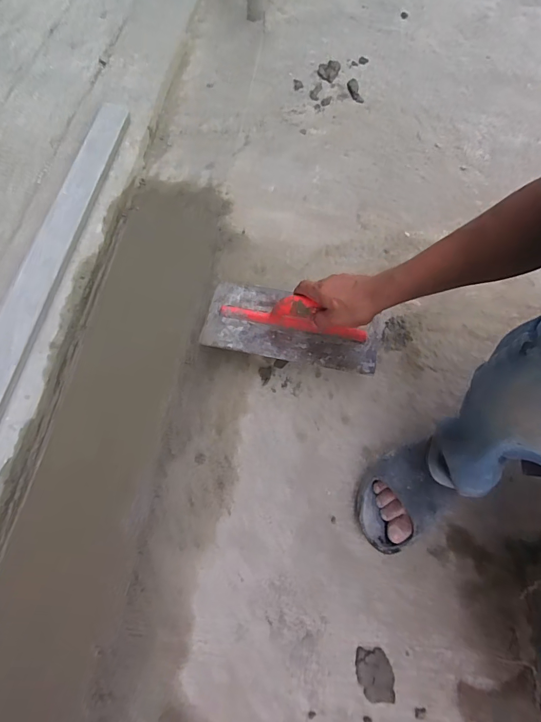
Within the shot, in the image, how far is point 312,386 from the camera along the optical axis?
687 mm

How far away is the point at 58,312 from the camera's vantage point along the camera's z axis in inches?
26.19

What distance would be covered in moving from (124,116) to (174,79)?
8.92 inches

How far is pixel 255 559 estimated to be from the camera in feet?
1.938

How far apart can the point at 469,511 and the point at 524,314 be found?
39.0 centimetres

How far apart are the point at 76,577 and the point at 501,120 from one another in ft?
4.321

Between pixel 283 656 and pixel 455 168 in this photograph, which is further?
pixel 455 168

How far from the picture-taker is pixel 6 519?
0.598 metres

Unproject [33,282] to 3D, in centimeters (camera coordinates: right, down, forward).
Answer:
(-37.0, -12.9, 64.6)

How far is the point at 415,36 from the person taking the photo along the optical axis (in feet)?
3.444

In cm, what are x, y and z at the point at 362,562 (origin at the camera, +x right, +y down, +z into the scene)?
(13.4, 28.3, 59.0)

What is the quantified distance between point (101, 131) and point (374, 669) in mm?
1010

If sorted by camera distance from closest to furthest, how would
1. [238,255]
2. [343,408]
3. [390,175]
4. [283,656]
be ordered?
1. [283,656]
2. [343,408]
3. [238,255]
4. [390,175]

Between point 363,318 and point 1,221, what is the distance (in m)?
0.627

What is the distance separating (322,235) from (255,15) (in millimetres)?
741

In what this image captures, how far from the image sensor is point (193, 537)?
1.974 feet

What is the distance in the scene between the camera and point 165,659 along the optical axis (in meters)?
0.550

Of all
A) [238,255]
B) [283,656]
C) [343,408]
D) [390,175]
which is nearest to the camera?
[283,656]

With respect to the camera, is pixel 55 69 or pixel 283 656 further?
pixel 55 69

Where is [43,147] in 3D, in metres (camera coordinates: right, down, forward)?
(-0.430, -0.412, 0.760)

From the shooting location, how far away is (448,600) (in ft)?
1.872

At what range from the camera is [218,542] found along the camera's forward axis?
599 mm

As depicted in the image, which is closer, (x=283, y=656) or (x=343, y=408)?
(x=283, y=656)
